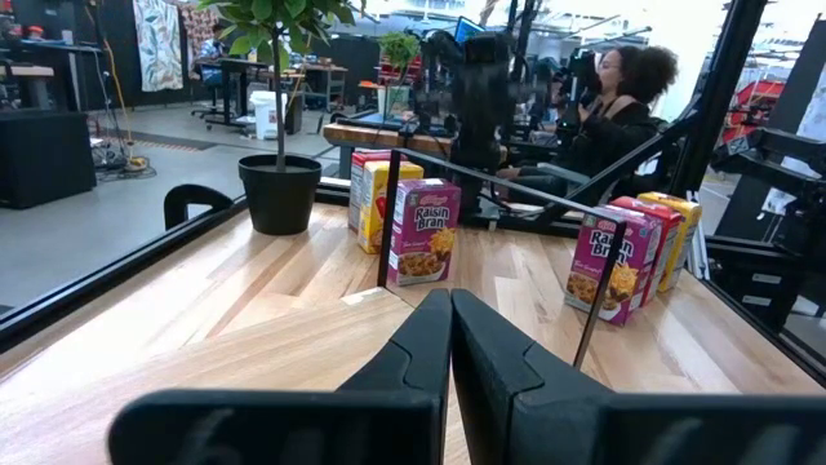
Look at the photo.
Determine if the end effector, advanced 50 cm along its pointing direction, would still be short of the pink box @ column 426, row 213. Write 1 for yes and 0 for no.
0
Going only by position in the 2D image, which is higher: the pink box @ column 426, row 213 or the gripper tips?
the pink box @ column 426, row 213
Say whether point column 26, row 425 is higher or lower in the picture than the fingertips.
lower
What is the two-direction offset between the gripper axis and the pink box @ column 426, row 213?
0.1 cm to the right; 8.9 cm down
